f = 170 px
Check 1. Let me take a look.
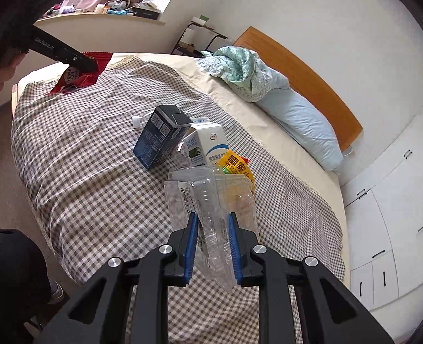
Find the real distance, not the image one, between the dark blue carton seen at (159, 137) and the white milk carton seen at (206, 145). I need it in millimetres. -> about 96 mm
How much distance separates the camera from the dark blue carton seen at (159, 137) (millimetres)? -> about 306 mm
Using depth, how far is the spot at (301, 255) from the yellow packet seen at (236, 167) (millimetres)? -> about 405 mm
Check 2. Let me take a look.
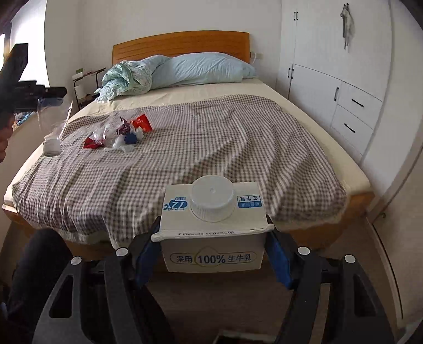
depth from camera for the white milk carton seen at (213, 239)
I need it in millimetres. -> about 96 mm
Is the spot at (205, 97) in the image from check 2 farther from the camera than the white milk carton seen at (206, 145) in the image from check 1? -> yes
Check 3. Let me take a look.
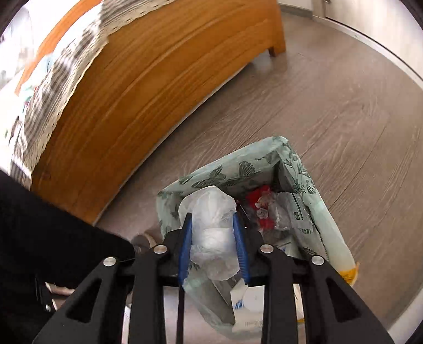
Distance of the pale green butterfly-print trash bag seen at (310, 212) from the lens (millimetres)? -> about 169 mm
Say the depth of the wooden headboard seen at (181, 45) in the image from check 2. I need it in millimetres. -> about 1593 mm
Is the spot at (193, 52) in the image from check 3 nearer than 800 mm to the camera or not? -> yes
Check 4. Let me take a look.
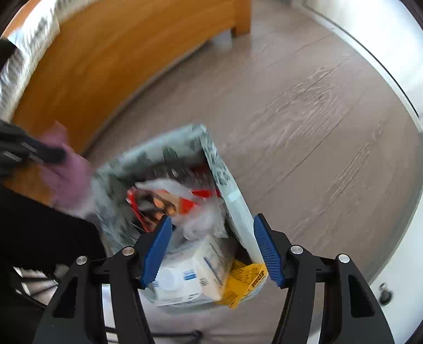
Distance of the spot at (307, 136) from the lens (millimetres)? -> about 396 mm
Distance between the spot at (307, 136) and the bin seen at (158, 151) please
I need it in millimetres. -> about 373 mm
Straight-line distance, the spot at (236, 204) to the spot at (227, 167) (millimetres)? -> about 236 mm
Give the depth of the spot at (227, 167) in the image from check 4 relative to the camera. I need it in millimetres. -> about 418 mm
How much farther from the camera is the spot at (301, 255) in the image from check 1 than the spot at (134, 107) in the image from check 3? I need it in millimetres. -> 82 mm
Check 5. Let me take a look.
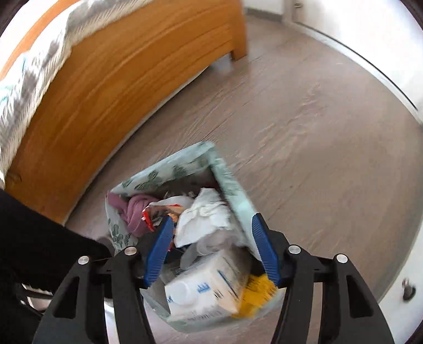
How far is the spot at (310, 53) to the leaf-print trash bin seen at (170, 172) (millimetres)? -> about 782 mm
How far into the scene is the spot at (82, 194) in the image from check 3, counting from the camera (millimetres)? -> about 434 mm
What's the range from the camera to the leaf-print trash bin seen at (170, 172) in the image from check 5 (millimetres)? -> about 264 mm
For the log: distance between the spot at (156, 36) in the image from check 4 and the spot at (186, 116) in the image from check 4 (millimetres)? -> about 256 mm
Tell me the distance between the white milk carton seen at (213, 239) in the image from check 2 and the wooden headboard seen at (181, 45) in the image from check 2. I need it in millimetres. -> about 2188 mm
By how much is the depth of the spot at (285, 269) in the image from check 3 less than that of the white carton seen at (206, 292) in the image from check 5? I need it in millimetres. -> 86 mm
